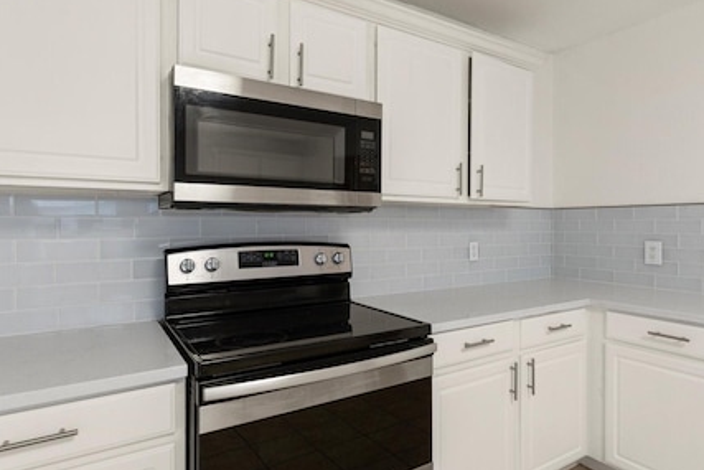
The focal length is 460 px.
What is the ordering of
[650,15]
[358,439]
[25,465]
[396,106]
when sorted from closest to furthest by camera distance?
[25,465] < [358,439] < [396,106] < [650,15]

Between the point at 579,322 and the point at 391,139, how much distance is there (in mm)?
1269

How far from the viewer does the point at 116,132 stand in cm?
139

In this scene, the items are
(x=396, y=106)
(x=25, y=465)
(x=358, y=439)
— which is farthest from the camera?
(x=396, y=106)

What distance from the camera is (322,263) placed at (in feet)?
6.37

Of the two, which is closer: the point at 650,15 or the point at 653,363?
the point at 653,363

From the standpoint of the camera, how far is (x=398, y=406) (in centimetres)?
151

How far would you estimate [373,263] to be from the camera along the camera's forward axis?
7.28 feet

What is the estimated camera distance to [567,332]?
2.12 meters

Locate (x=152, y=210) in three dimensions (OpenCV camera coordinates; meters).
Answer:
(-0.72, -0.09, 1.72)

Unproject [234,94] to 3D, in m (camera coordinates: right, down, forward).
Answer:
(-0.36, -0.44, 1.46)

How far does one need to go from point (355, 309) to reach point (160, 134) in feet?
3.14

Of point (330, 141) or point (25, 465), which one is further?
point (330, 141)

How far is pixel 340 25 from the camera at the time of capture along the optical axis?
1744mm

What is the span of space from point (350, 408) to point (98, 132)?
109cm

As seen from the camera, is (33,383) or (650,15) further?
(650,15)

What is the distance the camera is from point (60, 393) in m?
1.09

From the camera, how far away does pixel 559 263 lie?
291 cm

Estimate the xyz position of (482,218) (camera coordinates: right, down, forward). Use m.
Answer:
(0.76, -0.10, 2.63)

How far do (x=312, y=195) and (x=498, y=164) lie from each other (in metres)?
1.09

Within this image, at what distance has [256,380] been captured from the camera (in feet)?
4.11

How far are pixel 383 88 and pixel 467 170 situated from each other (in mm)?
572

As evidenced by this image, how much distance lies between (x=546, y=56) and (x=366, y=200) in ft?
5.69
